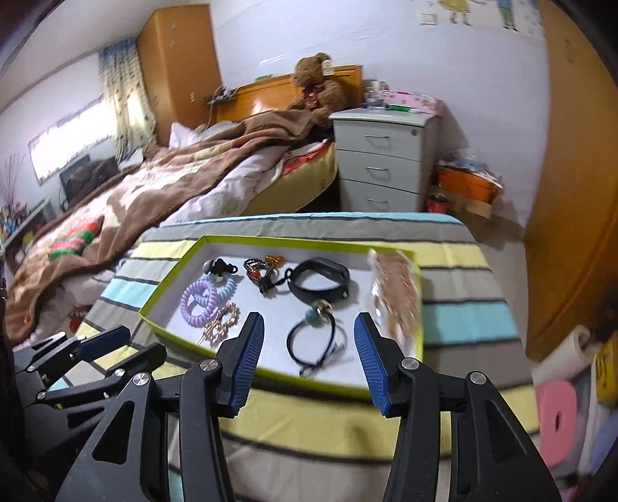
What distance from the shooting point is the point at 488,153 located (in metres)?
0.883

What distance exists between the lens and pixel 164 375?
189 mm

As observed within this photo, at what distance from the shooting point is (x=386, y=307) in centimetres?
17.6

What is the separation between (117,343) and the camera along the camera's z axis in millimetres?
146

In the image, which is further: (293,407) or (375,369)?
(293,407)

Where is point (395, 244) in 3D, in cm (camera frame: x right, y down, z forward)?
(11.6, -2.0, 29.8)

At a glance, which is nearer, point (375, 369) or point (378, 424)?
point (375, 369)

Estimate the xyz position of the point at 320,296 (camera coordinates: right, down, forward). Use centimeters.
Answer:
(1.3, 3.6, 23.0)

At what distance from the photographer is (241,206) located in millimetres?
706

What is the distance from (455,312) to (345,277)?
0.125 m

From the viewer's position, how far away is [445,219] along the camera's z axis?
1.082 feet

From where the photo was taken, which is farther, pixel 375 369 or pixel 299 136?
pixel 299 136

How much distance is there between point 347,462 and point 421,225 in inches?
12.46

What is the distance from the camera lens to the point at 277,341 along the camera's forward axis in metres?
0.212

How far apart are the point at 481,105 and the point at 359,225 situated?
3.795ft

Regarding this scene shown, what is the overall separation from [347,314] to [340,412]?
97 mm

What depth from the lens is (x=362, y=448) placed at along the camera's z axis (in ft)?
0.430

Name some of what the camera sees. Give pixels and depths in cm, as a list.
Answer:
- gold comb (396,295): 18.2 cm
